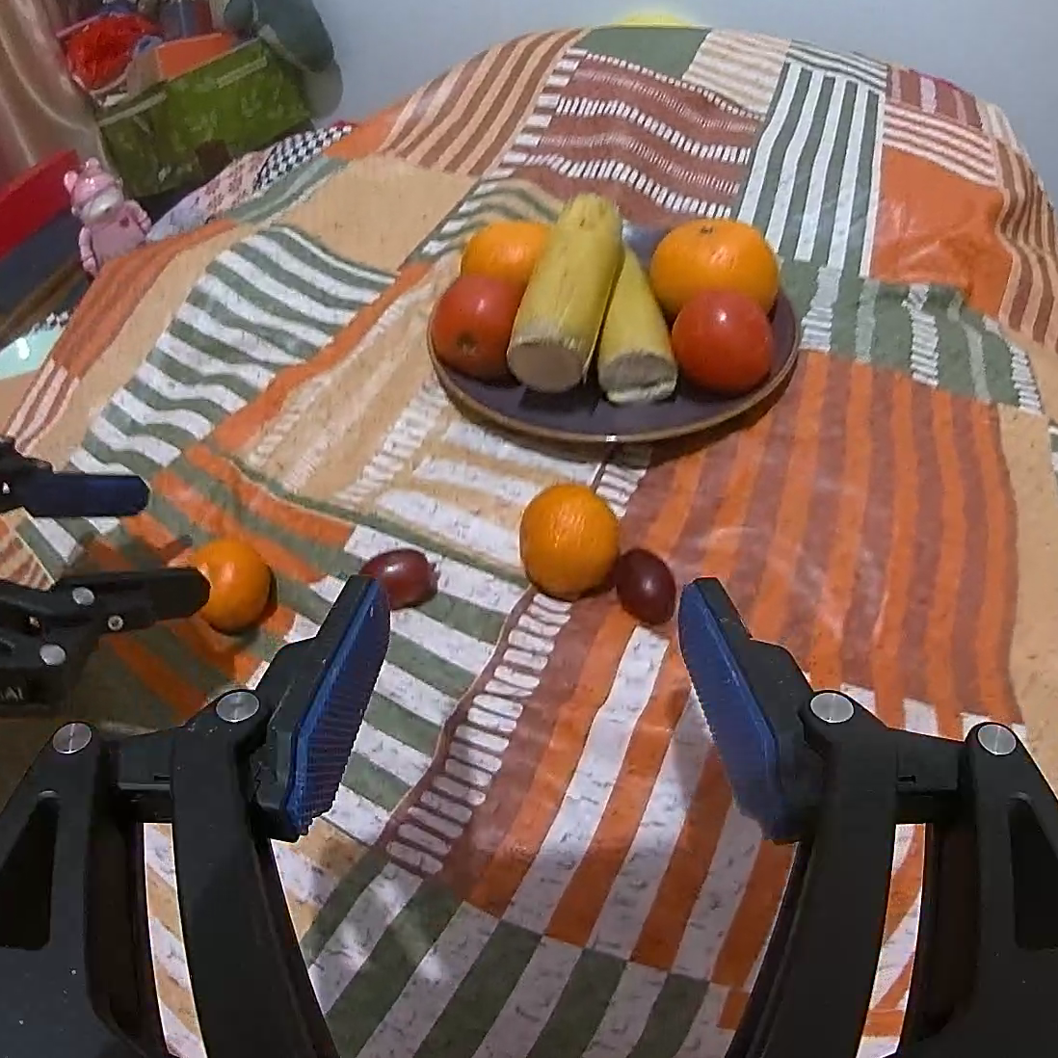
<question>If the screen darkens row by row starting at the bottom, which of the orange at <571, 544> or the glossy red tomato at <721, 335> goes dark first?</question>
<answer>the orange</answer>
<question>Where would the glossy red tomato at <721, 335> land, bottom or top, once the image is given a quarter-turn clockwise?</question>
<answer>bottom</answer>
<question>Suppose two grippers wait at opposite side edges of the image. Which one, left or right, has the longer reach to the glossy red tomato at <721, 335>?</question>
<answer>left</answer>
